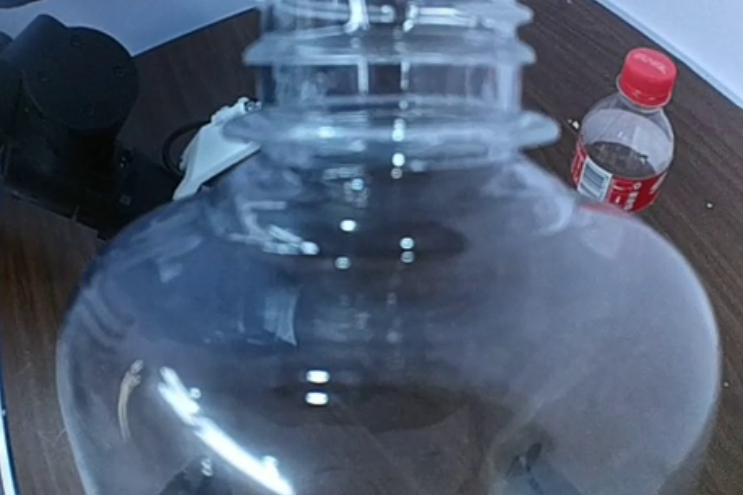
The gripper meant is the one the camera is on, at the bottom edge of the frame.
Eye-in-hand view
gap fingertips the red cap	25.0cm
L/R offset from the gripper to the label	right 15.8cm
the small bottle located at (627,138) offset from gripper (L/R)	right 15.1cm
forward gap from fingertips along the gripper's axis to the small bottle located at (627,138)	21.3cm
